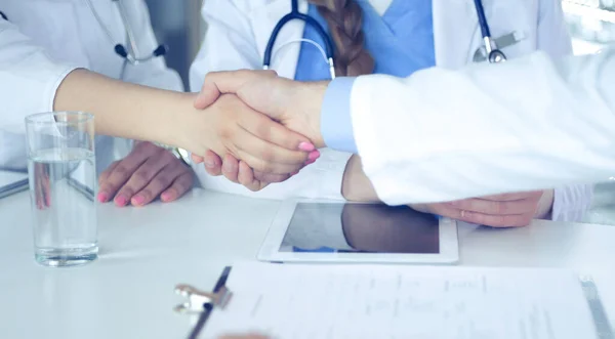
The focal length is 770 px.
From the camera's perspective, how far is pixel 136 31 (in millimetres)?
1449

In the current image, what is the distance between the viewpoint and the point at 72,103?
1.08 m

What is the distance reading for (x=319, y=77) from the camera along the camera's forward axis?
4.26 ft

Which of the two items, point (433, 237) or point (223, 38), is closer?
point (433, 237)

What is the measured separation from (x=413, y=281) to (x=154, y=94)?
526mm

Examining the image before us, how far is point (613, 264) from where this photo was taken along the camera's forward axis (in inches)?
32.1

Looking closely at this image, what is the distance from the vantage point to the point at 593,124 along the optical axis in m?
0.73

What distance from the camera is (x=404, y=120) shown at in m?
0.77

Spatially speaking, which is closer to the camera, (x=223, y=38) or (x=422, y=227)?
(x=422, y=227)

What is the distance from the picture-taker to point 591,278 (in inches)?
30.1

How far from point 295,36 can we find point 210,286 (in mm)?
597

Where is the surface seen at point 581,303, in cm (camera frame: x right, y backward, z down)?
(25, -69, 12)

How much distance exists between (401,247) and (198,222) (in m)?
0.27

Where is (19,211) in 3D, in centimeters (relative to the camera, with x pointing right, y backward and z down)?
(-37, -101, 5)

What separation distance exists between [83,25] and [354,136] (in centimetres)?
73

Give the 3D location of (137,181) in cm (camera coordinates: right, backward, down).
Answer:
(-24, -108, 2)

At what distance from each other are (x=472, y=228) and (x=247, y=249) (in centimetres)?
28

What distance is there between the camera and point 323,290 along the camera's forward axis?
723 mm

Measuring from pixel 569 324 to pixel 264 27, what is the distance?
777 mm

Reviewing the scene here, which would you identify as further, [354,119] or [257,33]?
[257,33]

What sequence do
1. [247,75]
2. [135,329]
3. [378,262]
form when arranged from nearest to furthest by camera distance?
[135,329], [378,262], [247,75]

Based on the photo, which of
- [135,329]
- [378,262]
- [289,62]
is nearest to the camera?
[135,329]

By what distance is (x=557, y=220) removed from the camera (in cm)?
106
